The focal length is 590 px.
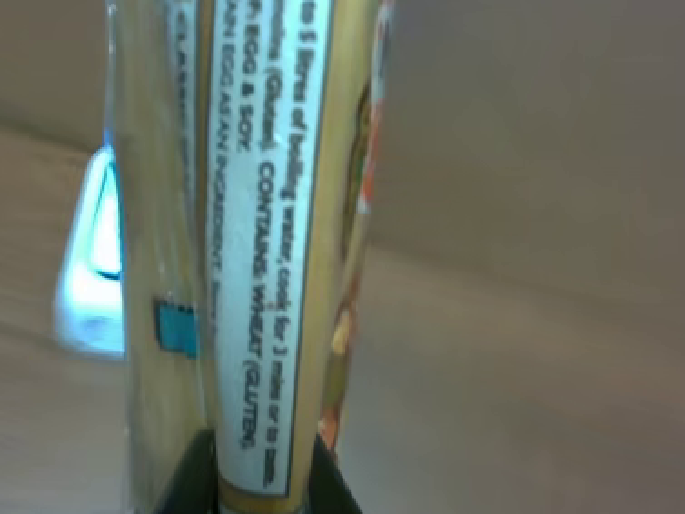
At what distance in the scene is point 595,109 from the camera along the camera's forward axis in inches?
15.67

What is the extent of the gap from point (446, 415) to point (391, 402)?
0.04 m

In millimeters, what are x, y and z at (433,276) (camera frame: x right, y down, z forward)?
(72, 16, 499)

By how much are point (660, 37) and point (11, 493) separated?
1.518 feet

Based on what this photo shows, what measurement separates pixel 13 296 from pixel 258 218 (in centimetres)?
41.4

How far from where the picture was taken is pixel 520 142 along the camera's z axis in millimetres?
427

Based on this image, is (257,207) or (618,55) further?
(618,55)

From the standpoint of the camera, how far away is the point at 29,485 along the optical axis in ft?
1.12

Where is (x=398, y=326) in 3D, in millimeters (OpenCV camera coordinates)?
(41, 53, 466)

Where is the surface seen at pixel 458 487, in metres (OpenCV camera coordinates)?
(0.075, 0.153, 0.409)

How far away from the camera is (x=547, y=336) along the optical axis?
49.2cm

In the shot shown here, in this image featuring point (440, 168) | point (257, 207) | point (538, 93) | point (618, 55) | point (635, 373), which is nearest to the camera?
point (257, 207)

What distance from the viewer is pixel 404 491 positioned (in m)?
0.40

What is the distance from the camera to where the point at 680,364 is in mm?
509

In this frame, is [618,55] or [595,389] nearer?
[618,55]

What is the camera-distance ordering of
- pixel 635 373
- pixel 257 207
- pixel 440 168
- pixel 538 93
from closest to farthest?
pixel 257 207 → pixel 538 93 → pixel 440 168 → pixel 635 373

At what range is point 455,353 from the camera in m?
0.47

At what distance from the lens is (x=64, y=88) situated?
1.433 feet

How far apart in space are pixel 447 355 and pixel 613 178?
17.1 centimetres

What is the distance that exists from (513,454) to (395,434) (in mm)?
84

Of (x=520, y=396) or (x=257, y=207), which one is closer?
(x=257, y=207)

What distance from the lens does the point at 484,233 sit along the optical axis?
50.7 centimetres

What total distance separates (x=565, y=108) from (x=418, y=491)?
267mm
